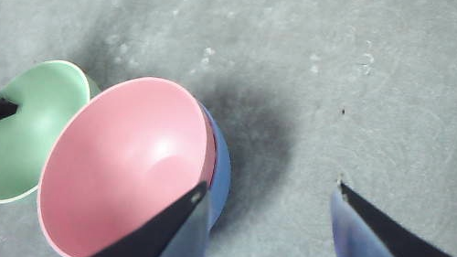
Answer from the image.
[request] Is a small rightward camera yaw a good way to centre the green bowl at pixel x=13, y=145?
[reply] No
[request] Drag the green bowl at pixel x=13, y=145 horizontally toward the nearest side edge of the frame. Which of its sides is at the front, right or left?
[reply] Left
